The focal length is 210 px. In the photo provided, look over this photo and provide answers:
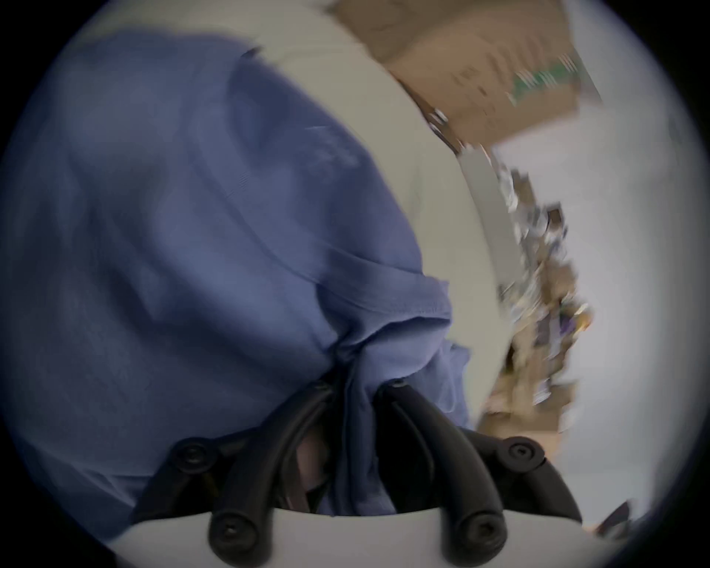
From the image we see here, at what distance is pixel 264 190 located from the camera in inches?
3.11

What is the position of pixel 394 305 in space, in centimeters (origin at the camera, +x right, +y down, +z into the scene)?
(1.8, 0.9, 9.3)

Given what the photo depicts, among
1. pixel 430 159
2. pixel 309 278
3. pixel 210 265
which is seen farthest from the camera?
pixel 430 159

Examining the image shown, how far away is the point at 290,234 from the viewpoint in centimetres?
8.5

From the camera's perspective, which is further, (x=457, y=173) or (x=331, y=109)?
(x=457, y=173)

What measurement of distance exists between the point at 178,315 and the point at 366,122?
0.17 m

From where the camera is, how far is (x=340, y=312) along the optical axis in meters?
0.09

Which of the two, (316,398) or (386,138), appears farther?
(386,138)

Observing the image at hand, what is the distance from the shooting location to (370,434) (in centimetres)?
7.7

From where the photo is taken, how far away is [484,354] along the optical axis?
232mm

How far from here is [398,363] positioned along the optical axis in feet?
0.31

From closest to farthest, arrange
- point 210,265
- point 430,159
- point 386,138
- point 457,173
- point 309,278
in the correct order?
point 210,265
point 309,278
point 386,138
point 430,159
point 457,173

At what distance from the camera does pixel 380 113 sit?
0.15 m

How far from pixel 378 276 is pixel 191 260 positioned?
74mm

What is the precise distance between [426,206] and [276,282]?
5.57 inches

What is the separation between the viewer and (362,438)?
0.08 m

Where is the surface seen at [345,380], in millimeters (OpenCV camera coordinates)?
(-4, 43, 89)

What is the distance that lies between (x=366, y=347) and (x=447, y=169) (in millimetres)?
282

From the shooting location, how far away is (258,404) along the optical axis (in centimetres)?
6.4

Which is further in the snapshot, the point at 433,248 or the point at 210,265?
the point at 433,248

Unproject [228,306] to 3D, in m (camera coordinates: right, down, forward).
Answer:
(-0.044, 0.007, 0.064)

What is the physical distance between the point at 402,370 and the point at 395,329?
21 mm

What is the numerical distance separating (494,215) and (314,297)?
1.315 feet
